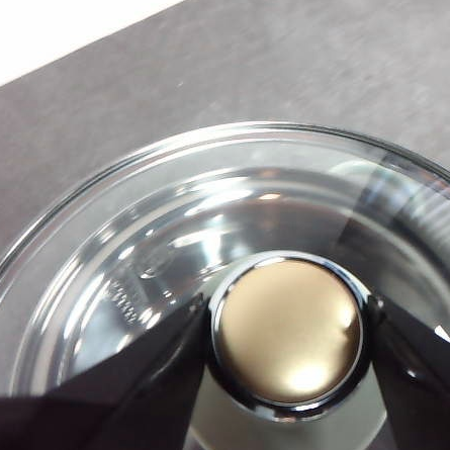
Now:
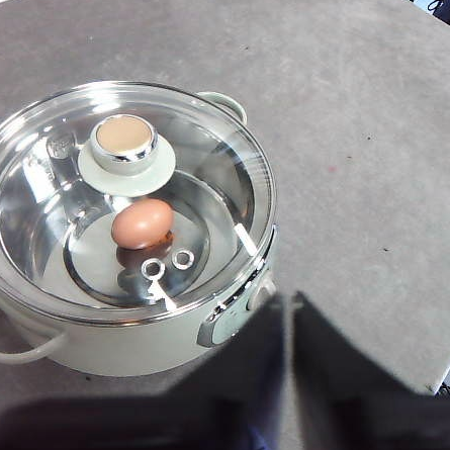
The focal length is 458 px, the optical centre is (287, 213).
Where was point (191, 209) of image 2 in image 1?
hidden
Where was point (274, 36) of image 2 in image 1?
[400, 60]
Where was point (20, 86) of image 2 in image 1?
[100, 153]
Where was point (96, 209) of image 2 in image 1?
hidden
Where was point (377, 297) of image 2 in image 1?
out of view
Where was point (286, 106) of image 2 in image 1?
[432, 152]
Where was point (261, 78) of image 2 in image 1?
[393, 116]
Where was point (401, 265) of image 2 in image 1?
out of view
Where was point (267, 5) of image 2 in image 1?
[385, 21]
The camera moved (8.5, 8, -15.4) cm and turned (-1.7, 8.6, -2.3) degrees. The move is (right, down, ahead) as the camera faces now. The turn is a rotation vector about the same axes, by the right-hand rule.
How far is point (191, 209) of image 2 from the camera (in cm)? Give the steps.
Match in image 1: hidden, so can't triangulate
Estimated depth ~ 49.8 cm
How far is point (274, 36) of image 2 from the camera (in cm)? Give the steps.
Match in image 1: (400, 60)
Lens distortion: small
Corrected for the turn = (400, 60) rotated by (1.7, -8.6, 2.3) degrees = (336, 52)
Parallax in x = 336 - 274 = 62 px
Pixels from centre = 336 - 287 = 49 px
Depth = (focal length * move right - pixels from centre * move ahead) / parallax = (458 * 8.5 - 49 * (-15.4)) / 62 = (3893 - (-754.6)) / 62 = 4647.6 / 62 = 75.0 cm
